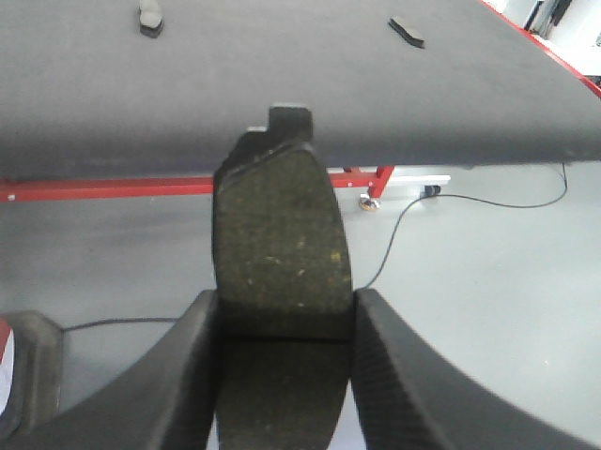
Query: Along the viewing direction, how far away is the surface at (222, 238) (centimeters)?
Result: roughly 11.7 centimeters
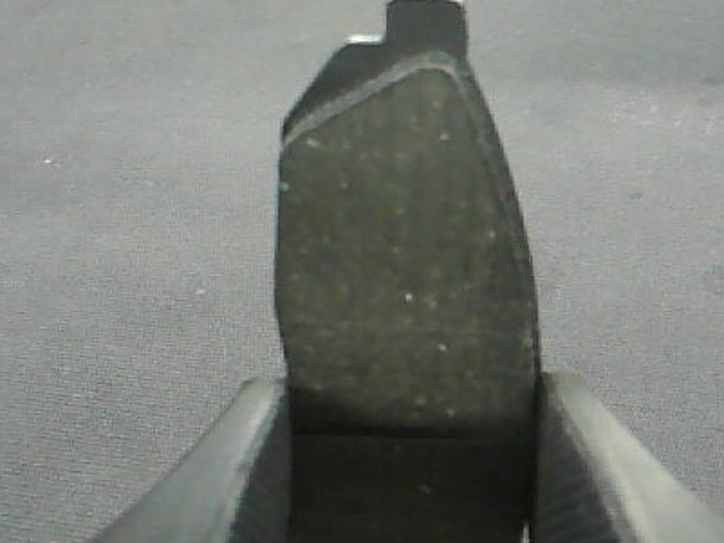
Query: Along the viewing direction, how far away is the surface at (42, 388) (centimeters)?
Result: roughly 44.6 centimeters
